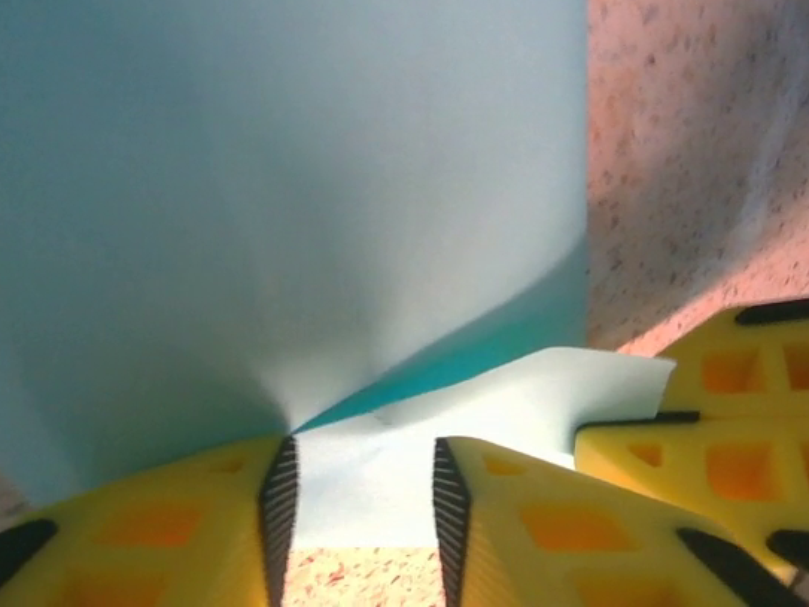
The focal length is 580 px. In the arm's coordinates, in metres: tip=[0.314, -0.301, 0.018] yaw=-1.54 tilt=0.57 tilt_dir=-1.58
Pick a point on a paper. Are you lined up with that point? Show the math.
Paper: at (364, 464)
Where the gripper would land: (341, 433)
Gap right in the picture: about 0.005 m
Gap up in the picture: about -0.010 m
Picture right, in the arm's axes = (cos(yaw), sin(yaw)) = (cos(-1.54), sin(-1.54)) = (0.031, -1.000)
Picture up, in the arm's axes = (-sin(yaw), cos(yaw)) = (1.000, 0.031)
Move = gap right * picture right + gap up * picture up = 0.005 * (0.031, -1.000) + (-0.010) * (1.000, 0.031) = (-0.010, -0.005) m
New position = tip + move = (0.314, -0.301) + (-0.010, -0.005) = (0.304, -0.306) m
Distance to move = sqrt((-0.010)^2 + (-0.005)^2) = 0.011 m
Lined up (within 0.02 m)? 0.011 < 0.02, so yes
